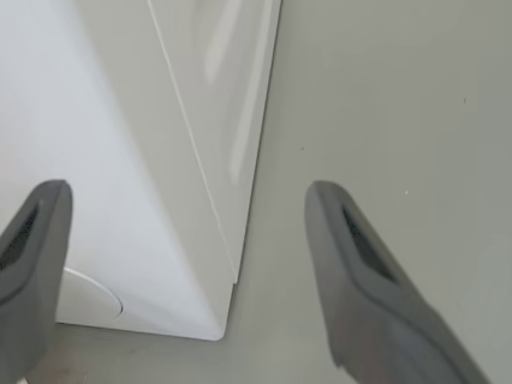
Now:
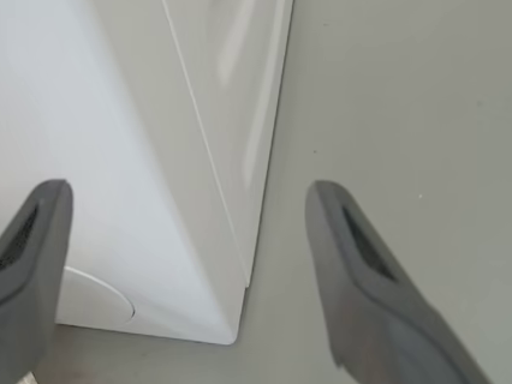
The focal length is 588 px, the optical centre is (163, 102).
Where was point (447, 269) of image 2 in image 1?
[433, 264]
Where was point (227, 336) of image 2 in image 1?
[215, 332]
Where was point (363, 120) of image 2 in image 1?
[350, 117]
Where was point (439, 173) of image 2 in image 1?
[425, 169]
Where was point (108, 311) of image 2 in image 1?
[97, 308]
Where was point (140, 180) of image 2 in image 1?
[126, 177]
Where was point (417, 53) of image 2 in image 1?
[404, 51]
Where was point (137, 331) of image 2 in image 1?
[126, 328]
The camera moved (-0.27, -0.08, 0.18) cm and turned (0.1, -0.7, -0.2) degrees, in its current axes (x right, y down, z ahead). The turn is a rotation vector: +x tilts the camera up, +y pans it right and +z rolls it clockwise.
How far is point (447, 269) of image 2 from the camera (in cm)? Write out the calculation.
In image 1: (433, 264)
Lens distortion: small
Without the rotation = (433, 264) rotated by (-0.1, 0.7, 0.2) degrees = (441, 267)
Parallax in x = 441 - 447 = -6 px, too small to triangulate
Depth by eye ≈ 36.1 cm
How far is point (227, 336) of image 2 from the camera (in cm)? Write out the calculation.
In image 1: (215, 332)
Lens distortion: small
Without the rotation = (215, 332) rotated by (-0.1, 0.7, 0.2) degrees = (221, 334)
Parallax in x = 221 - 227 = -6 px, too small to triangulate
Depth by eye ≈ 35.2 cm
